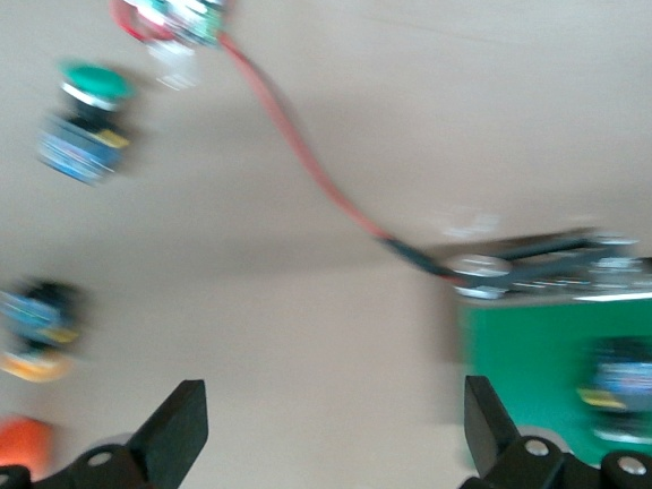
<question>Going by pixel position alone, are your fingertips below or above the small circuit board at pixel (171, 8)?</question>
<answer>In the image, the fingertips are below the small circuit board at pixel (171, 8).</answer>
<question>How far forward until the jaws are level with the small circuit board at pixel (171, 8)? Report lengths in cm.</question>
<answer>Roughly 14.5 cm.</answer>
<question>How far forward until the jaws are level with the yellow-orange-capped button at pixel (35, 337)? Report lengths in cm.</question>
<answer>Roughly 20.3 cm.</answer>
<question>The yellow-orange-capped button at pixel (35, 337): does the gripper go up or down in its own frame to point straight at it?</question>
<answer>Shift down.</answer>
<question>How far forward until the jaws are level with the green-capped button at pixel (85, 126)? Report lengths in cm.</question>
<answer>Roughly 15.5 cm.</answer>
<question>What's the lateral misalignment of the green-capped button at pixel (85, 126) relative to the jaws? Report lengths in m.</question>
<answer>0.189 m left, roughly.</answer>
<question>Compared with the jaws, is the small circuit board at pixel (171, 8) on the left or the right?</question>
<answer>The small circuit board at pixel (171, 8)? left.</answer>
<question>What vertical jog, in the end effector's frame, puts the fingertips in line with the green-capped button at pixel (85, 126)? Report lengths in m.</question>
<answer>It's 0.117 m up in the gripper's frame.</answer>
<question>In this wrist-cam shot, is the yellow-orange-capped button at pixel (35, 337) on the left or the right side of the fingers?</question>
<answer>Pretty sure it's left.</answer>
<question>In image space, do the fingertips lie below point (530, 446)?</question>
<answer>No.</answer>
